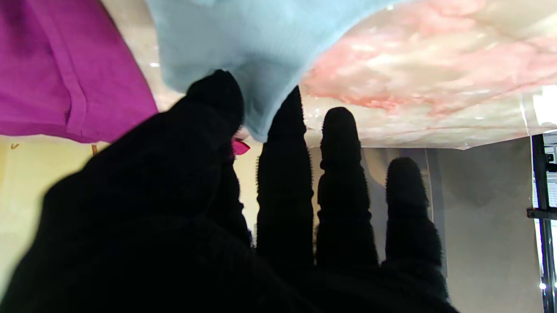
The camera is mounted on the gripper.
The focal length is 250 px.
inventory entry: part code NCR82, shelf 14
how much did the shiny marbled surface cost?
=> can't tell from a photo
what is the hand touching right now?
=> it's touching a piece of light blue fabric.
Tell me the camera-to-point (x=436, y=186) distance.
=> 20 in.
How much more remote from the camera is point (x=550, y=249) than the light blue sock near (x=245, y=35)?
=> 15 in.
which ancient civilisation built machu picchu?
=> machu picchu was built by the inca.
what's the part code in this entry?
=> the part code is NCR82.
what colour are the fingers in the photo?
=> the fingers are black.
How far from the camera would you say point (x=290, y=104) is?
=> 5 in.
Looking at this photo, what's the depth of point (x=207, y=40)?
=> 4 in.
